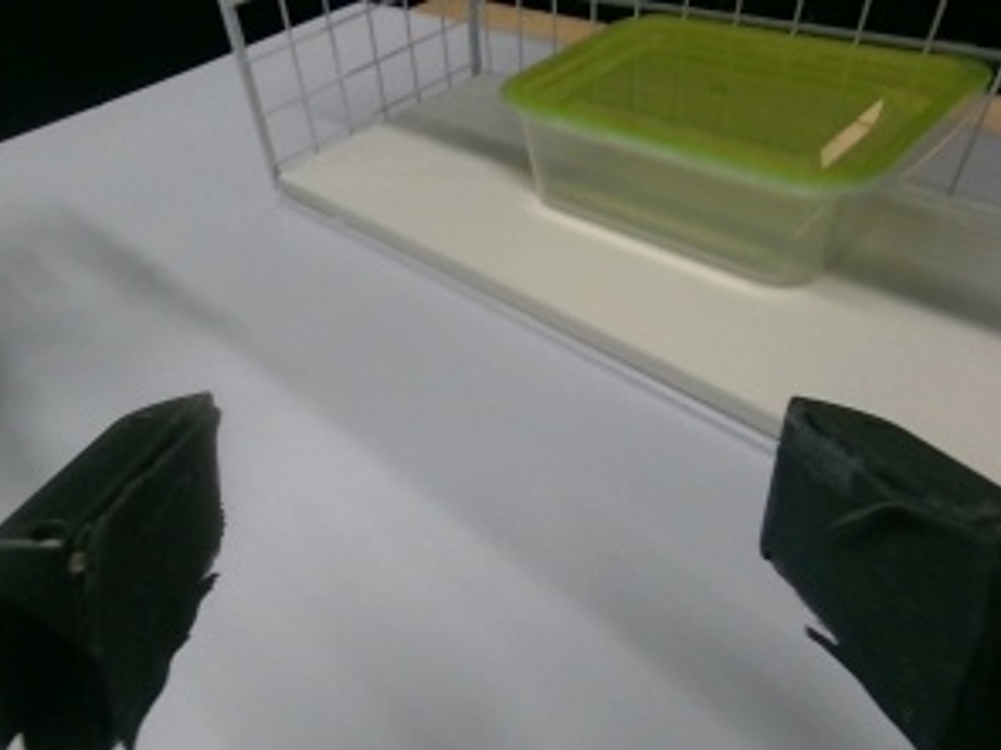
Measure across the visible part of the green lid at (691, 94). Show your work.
True size ≈ 14.9 cm
Endpoints: (530, 70), (930, 130)
Size in pixels = sqrt((930 - 530)^2 + (130 - 70)^2) = 404 px
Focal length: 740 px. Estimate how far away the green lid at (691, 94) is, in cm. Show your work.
Depth = focal length * true size / size in pixels = 740 * 14.9 / 404 = 27.3 cm
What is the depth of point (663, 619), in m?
0.20
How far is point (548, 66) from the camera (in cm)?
31.5
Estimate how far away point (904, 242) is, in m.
0.28
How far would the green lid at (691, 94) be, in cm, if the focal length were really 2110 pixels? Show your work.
Depth = focal length * true size / size in pixels = 2110 * 14.9 / 404 = 77.8 cm
